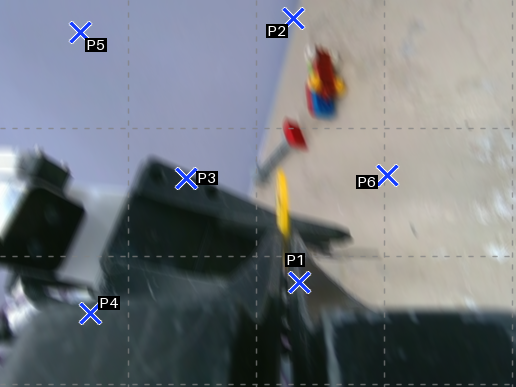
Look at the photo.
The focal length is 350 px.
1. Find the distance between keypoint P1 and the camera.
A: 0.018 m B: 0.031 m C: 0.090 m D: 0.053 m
C
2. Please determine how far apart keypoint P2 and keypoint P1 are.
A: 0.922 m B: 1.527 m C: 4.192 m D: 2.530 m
A
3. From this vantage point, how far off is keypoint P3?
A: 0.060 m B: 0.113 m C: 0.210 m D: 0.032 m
C
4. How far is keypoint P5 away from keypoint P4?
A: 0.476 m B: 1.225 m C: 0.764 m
C
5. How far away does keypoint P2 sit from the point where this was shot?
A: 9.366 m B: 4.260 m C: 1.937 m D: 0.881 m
D
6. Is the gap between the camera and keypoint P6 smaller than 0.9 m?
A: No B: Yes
B
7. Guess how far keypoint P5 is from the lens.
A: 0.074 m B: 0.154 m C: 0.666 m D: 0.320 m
C
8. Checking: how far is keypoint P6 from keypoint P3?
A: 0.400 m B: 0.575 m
A
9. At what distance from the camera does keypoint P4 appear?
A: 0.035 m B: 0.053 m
A
